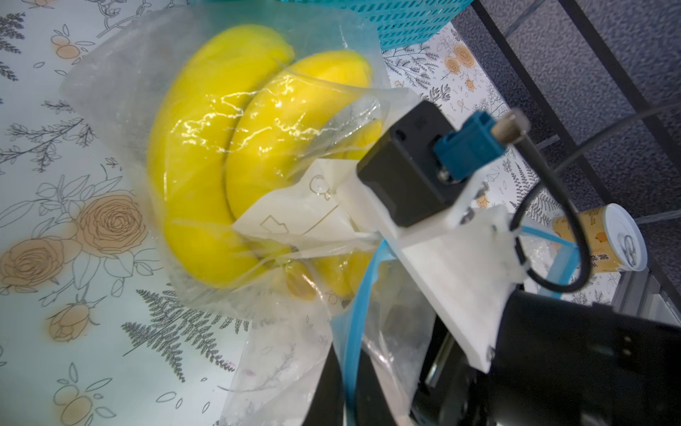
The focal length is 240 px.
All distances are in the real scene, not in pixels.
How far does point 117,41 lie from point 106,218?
0.441 feet

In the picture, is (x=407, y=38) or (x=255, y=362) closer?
(x=255, y=362)

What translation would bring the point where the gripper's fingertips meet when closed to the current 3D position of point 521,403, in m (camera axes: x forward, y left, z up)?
(0.003, -0.073, -0.023)

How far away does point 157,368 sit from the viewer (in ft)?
0.482

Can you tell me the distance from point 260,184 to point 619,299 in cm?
51.2

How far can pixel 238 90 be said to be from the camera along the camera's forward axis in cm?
11.8

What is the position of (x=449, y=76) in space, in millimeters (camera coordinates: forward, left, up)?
(342, -151, 180)

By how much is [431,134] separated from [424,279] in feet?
0.157

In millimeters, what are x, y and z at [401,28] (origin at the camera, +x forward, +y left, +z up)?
(261, -62, 187)

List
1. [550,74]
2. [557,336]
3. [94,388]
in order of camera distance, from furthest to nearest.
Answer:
[550,74] > [94,388] > [557,336]

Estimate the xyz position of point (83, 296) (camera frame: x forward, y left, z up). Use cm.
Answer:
(14.4, 15.7, -4.8)

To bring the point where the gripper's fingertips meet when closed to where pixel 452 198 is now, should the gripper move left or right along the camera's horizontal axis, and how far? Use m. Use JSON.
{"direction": "right", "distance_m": 0.035}

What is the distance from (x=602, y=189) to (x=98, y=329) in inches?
25.16

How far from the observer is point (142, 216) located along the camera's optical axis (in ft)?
0.540

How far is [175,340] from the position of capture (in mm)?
154

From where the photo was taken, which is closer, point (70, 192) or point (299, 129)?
point (299, 129)

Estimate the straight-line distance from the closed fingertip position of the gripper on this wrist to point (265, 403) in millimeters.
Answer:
110

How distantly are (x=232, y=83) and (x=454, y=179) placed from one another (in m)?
0.110

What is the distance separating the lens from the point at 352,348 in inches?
2.87

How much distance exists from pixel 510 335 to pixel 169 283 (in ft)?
0.654

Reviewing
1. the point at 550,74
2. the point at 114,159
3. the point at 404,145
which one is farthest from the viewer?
the point at 550,74

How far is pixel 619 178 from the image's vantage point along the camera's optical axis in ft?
1.234

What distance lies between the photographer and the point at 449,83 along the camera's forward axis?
0.338 meters

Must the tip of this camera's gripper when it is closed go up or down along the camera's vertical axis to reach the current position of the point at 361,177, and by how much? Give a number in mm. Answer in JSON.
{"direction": "up", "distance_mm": 62}

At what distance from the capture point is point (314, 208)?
102 mm

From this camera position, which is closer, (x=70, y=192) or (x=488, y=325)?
(x=488, y=325)

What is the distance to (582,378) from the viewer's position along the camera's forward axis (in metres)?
0.090
